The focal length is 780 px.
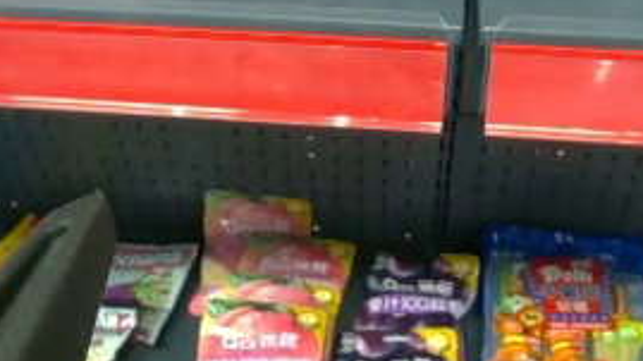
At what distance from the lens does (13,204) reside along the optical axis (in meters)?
0.876

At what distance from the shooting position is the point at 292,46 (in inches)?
13.96

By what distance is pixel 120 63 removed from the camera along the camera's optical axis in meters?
0.370

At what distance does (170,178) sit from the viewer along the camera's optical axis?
82.5cm

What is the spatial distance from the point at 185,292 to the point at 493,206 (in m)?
0.313

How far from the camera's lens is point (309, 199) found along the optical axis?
0.813 meters

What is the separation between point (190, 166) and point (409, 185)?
0.222 m

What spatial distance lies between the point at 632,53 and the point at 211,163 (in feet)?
1.742

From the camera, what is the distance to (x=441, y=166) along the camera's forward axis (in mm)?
767

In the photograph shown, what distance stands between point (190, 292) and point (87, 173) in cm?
17.6

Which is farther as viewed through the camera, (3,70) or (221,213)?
(221,213)

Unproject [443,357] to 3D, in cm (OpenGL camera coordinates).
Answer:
(10.9, -15.6, -67.8)

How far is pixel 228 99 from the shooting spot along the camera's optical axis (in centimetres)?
36.4

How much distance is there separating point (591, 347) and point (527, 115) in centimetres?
38.6

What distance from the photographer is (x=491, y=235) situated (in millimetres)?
764

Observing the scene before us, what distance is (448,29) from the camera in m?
0.349

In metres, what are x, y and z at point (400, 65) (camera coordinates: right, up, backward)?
(0.035, 0.049, -0.349)

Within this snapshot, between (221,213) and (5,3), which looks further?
(221,213)

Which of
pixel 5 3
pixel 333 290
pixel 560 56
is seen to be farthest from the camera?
pixel 333 290

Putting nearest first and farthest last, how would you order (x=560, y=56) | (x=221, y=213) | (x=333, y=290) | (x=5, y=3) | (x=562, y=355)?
1. (x=560, y=56)
2. (x=5, y=3)
3. (x=562, y=355)
4. (x=333, y=290)
5. (x=221, y=213)

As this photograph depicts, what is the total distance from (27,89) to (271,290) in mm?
383

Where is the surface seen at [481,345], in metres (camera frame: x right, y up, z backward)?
(0.143, -0.147, -0.683)

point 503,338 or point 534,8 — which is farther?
point 503,338
